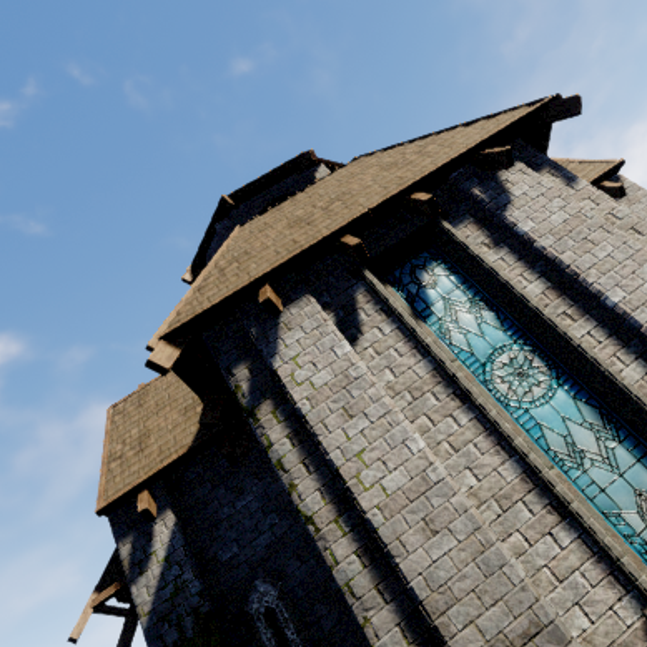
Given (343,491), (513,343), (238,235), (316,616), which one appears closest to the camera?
(343,491)

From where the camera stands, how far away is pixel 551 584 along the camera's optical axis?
212 inches

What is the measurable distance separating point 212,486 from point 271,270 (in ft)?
14.5

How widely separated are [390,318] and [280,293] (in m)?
1.57

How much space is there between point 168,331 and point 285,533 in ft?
13.3

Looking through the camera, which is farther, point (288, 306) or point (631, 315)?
point (288, 306)

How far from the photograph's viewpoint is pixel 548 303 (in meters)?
6.82

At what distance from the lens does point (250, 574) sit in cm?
889

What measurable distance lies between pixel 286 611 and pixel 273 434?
337cm

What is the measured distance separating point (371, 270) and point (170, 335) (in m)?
2.92

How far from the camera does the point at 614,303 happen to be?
6.41m

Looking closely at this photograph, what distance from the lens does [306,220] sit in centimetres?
879

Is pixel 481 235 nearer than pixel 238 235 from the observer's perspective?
Yes

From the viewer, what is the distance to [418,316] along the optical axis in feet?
23.7

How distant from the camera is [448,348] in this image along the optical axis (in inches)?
275

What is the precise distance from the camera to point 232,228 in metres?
13.8

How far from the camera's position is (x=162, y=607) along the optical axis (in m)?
8.73

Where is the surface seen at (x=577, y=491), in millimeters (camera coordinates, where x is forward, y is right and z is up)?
(5799, 2684, -1729)

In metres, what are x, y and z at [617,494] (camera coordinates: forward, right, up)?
(5.78, 3.10, -1.76)

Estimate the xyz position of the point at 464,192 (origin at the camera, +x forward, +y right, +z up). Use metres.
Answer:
(7.85, 2.15, 2.02)

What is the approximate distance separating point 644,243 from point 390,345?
368 cm

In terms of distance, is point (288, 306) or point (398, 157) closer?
point (288, 306)

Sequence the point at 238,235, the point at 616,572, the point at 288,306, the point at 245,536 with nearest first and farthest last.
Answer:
the point at 616,572 < the point at 288,306 < the point at 245,536 < the point at 238,235
